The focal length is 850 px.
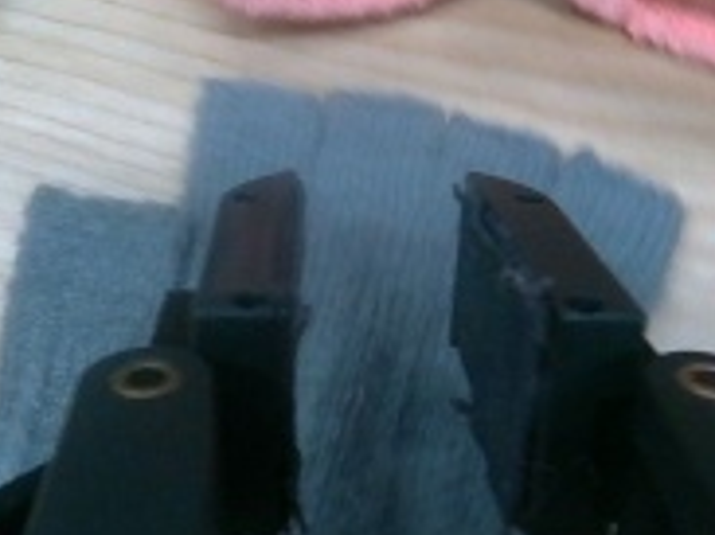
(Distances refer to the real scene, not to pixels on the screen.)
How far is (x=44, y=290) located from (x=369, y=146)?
66mm

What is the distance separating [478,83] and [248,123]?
0.051 m

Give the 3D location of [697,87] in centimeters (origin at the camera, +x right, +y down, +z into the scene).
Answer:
(7.1, -3.8, 18.2)

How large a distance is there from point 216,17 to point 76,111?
0.127ft

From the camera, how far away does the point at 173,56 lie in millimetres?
183

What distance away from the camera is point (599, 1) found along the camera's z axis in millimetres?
182

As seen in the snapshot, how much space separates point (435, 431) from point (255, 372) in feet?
0.189

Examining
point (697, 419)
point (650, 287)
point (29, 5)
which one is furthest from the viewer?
point (29, 5)

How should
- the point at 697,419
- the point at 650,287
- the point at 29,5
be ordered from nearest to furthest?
the point at 697,419
the point at 650,287
the point at 29,5

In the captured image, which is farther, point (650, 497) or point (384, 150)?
point (384, 150)

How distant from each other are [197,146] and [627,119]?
8.8 cm

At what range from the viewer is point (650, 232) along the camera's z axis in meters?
0.163

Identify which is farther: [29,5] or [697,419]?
[29,5]

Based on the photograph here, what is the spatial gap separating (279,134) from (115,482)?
0.114 meters

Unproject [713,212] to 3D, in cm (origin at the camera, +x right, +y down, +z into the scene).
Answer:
(6.8, -1.1, 16.8)

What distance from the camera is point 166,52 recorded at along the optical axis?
0.183 meters

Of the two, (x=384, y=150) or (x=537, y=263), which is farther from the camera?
(x=384, y=150)

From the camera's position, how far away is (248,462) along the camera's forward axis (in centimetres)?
7.8

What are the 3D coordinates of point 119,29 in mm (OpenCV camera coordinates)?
(-54, -54, 186)

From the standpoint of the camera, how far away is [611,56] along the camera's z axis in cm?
18.5

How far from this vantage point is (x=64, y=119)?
0.175 m

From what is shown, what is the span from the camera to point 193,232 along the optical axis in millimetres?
158

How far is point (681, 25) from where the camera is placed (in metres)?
0.180
